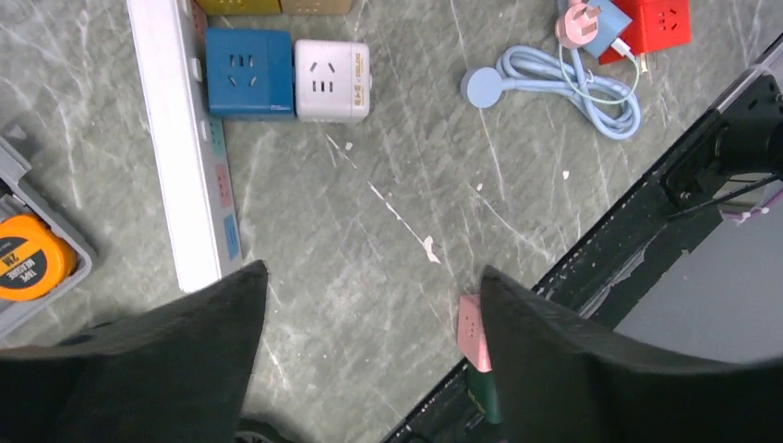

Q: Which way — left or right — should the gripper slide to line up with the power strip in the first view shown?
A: Left
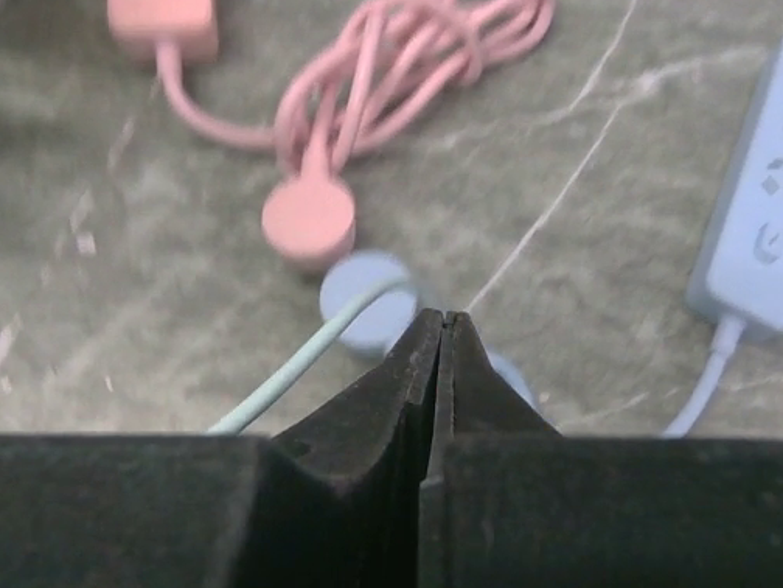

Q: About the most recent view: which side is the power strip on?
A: Right
